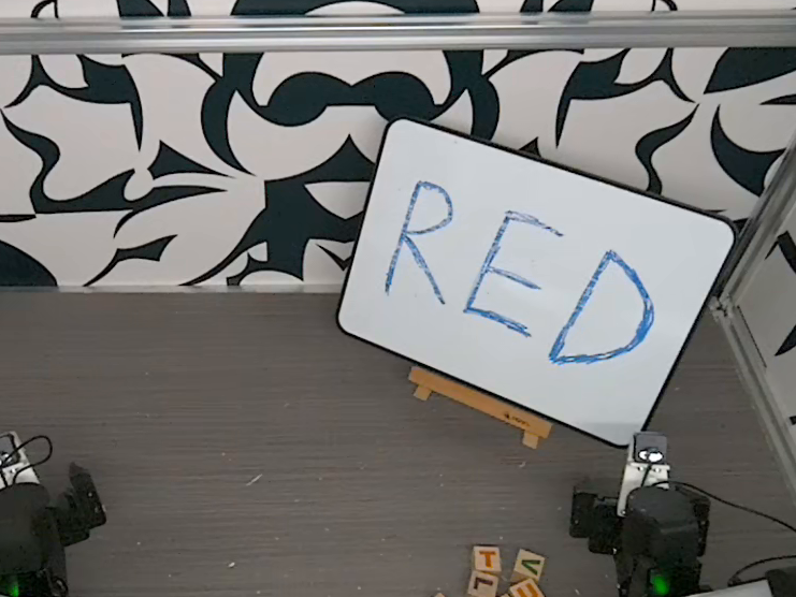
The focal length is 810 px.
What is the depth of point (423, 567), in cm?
93.9
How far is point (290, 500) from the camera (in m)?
1.006
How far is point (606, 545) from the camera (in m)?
0.903
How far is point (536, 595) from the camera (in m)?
0.899
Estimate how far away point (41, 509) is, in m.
0.735
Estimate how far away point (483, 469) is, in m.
1.033
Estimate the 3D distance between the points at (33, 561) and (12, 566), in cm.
2.2
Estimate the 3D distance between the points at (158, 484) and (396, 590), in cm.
32.3
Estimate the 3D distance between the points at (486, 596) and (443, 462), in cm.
19.7
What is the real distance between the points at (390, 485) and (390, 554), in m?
0.094
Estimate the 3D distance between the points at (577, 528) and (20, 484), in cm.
60.1
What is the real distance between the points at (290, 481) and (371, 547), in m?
0.133
